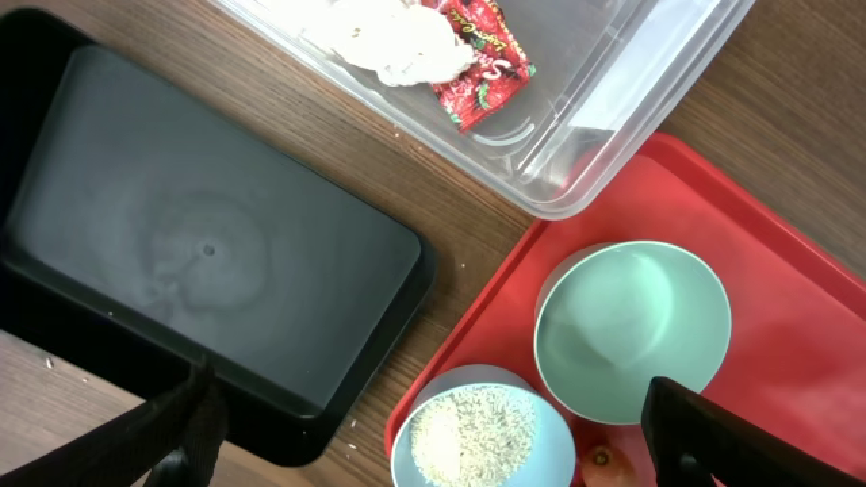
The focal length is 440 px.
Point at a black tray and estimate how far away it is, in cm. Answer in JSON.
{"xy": [140, 181], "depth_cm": 28.5}
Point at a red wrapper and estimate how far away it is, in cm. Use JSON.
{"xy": [485, 87], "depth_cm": 25.6}
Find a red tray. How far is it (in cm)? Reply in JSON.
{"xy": [789, 383], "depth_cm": 32.6}
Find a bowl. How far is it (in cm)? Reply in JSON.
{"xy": [632, 310], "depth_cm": 30.9}
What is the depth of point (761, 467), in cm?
6.1
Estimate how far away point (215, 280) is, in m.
0.30
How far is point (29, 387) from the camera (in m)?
0.32
